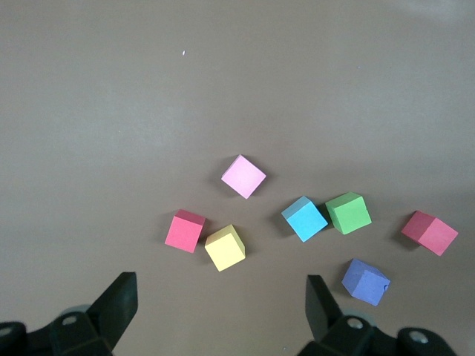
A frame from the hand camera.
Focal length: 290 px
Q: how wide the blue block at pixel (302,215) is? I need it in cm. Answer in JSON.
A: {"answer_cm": 6.0}
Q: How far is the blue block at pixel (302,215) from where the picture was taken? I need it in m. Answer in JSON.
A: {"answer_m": 0.565}
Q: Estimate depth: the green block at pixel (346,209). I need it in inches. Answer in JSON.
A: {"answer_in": 22.2}
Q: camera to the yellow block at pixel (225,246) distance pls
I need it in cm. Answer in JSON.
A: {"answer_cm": 56.5}
